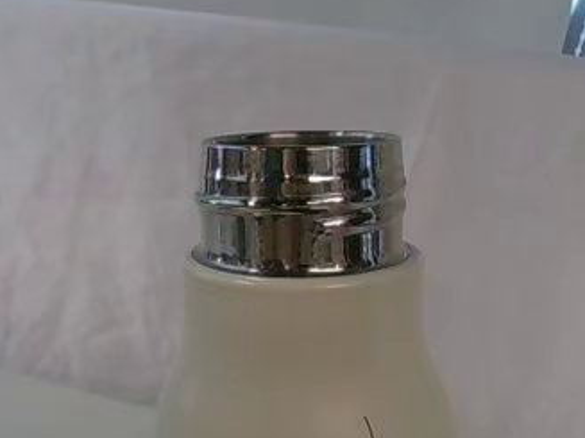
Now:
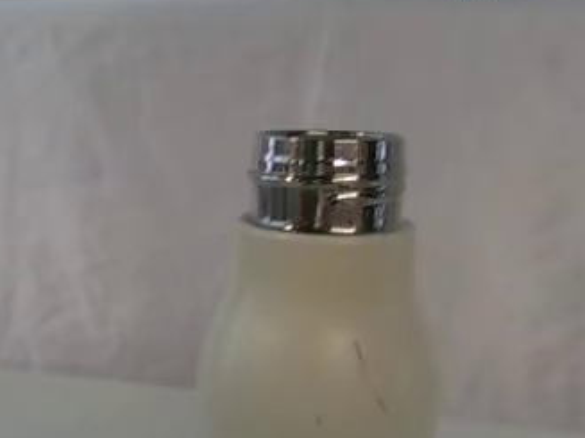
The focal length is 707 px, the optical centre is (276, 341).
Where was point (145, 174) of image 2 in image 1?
hidden
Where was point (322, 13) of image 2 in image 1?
[436, 59]
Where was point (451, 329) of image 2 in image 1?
[523, 407]
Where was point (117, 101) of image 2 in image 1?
[204, 120]
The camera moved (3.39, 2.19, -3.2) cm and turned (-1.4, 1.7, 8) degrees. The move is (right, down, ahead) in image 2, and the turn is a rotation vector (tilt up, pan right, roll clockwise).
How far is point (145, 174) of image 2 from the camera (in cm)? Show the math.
In image 1: hidden, so can't triangulate
Depth ≈ 59.9 cm
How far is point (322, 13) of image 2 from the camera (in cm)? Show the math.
In image 1: (436, 59)
Lens distortion: small
Corrected for the turn = (436, 59) rotated by (1.4, -1.7, -8) degrees = (374, 22)
Parallax in x = 374 − 322 = 52 px
Pixels from centre = 374 − 276 = 98 px
Depth = (focal length × move right − pixels from centre × move ahead) / parallax = (707 × 3.39 − 98 × (-3.2)) / 52 = (2396.73 − (-313.6)) / 52 = 2710.33 / 52 = 52.1 cm
